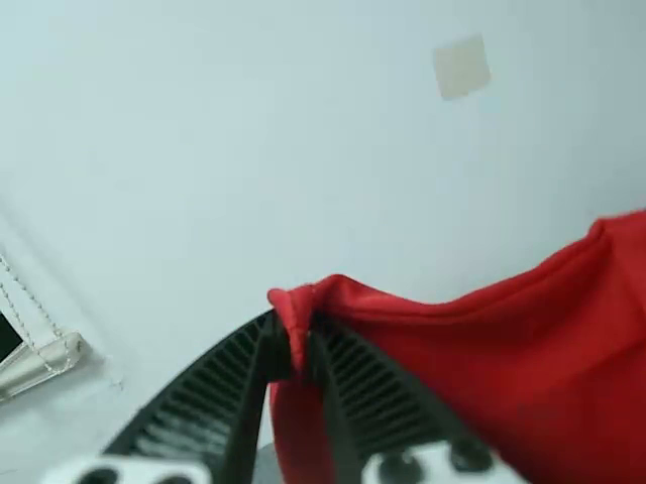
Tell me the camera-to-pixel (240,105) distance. 51.7 centimetres.
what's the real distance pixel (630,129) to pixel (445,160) 21.4 centimetres.
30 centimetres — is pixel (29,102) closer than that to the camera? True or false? False.
